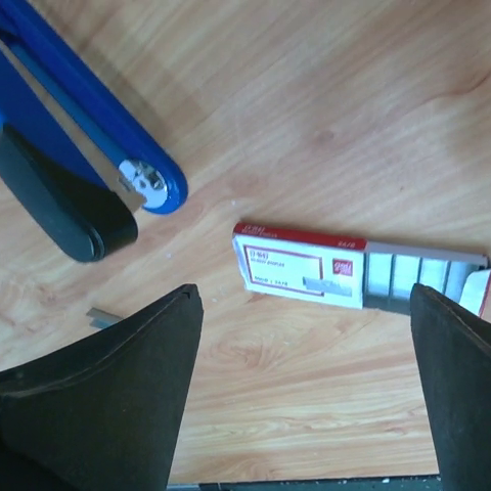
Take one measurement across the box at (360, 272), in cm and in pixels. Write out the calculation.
Actual size ≈ 12.4 cm
Endpoints: (236, 256), (486, 290)
Apparent size = √((486 − 236)² + (290 − 256)²) = 252 px
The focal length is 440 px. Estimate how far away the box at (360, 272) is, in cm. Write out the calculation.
Depth = focal length × actual size / apparent size = 440 × 12.4 / 252 = 21.7 cm
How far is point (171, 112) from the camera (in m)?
0.203
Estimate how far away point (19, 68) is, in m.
0.186
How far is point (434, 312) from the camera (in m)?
0.120
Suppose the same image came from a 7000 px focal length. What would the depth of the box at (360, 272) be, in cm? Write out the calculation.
Depth = focal length × actual size / apparent size = 7000 × 12.4 / 252 = 344.4 cm
